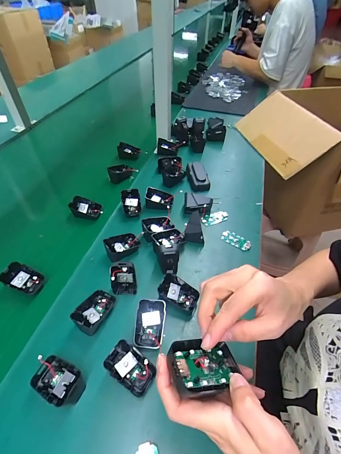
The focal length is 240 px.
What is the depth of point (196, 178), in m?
0.640
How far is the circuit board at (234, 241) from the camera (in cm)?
51.7
